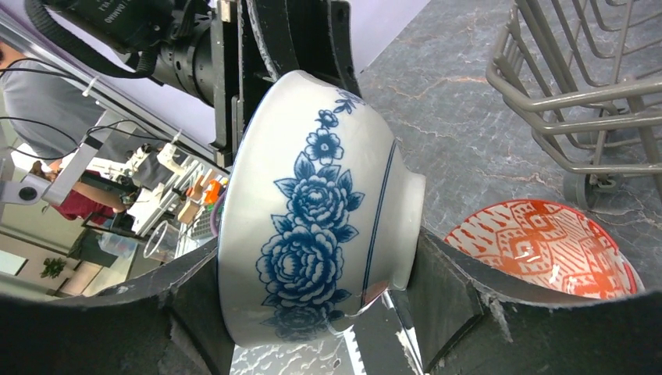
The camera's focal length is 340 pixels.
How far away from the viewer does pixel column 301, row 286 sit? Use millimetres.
102 mm.

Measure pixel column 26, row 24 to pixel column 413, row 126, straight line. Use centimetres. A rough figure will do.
67 cm.

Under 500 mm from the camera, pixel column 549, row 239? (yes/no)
Yes.

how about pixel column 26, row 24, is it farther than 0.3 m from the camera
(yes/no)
Yes.

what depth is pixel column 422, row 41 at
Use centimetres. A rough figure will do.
56 cm.

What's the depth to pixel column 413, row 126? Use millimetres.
457 mm.

